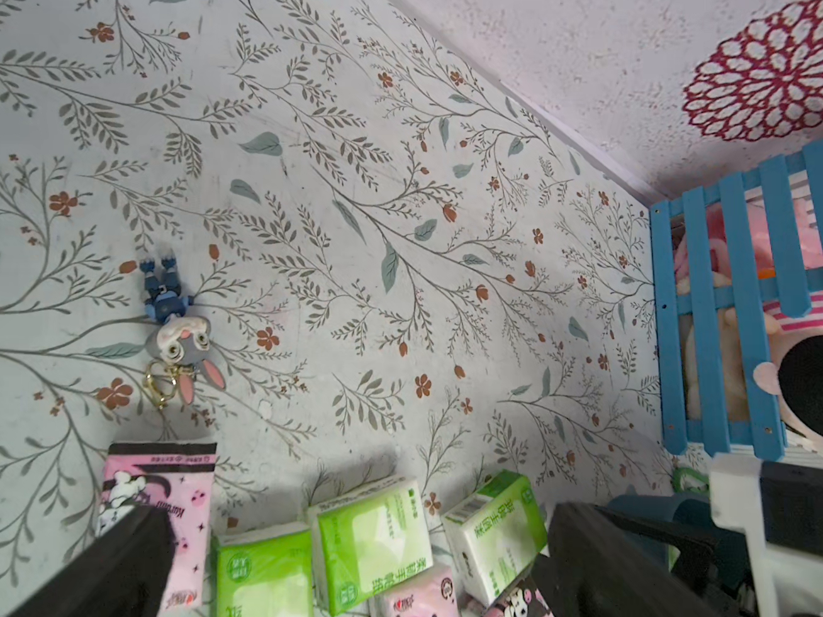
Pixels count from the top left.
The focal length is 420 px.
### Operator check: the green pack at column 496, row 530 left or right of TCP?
right

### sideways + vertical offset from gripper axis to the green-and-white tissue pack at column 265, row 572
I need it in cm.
5.7 cm to the left, then 14.1 cm down

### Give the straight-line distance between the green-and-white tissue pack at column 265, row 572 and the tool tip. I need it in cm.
17.0 cm

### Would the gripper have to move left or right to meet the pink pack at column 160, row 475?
left

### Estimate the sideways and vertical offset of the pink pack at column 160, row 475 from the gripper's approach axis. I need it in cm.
10.6 cm to the left, then 8.7 cm down

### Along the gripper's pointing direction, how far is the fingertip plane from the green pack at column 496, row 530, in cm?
13.7 cm

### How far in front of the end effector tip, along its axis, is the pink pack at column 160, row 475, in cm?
8.7 cm

